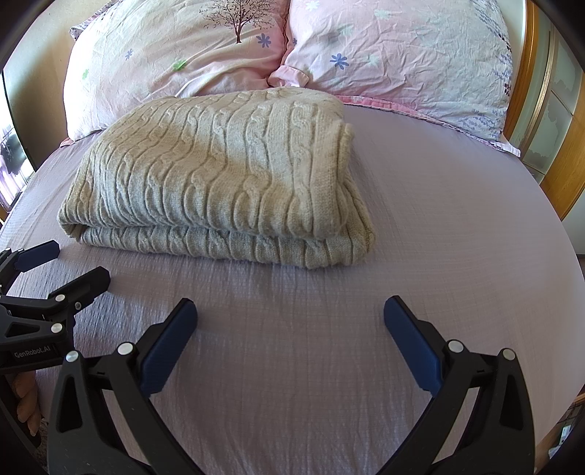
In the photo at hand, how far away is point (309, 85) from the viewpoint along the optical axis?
0.930ft

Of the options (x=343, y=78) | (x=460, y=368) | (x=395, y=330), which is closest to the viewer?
(x=460, y=368)

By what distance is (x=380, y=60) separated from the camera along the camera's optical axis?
8.70 inches

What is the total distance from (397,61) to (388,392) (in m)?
0.368

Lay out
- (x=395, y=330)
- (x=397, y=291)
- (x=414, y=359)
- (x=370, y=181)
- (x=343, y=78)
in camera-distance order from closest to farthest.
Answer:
1. (x=414, y=359)
2. (x=395, y=330)
3. (x=397, y=291)
4. (x=370, y=181)
5. (x=343, y=78)

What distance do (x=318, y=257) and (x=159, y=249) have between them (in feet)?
0.343

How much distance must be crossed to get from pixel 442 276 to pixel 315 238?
0.101 meters

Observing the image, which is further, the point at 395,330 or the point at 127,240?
the point at 127,240

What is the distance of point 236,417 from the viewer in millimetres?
83

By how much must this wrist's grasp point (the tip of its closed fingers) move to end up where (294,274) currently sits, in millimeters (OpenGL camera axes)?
(1, 15, -3)

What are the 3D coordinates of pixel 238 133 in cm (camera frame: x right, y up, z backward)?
(-3.2, 6.4, -12.4)

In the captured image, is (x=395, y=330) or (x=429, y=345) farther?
(x=395, y=330)

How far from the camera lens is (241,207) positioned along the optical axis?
0.105 meters

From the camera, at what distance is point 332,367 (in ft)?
0.329

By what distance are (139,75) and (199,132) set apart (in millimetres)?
288

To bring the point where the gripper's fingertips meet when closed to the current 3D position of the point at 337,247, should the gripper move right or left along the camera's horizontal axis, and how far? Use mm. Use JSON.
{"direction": "right", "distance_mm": 23}

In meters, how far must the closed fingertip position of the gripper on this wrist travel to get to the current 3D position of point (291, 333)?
0.022

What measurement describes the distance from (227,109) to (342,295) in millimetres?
148

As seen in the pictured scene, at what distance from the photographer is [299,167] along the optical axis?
103 mm

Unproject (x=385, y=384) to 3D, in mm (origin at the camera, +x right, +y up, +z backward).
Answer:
(49, -76, -92)

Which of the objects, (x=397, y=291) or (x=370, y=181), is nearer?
(x=397, y=291)

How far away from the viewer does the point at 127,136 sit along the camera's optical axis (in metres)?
0.131

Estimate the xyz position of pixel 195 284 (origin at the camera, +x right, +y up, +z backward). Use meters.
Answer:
(-0.059, -0.028, -0.128)

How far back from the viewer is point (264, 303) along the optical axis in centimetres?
12.2

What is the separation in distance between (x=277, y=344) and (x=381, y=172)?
17.2cm

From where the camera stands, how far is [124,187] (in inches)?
4.25

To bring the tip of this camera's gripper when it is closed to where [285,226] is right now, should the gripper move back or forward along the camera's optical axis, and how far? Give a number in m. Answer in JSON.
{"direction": "back", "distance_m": 0.028}
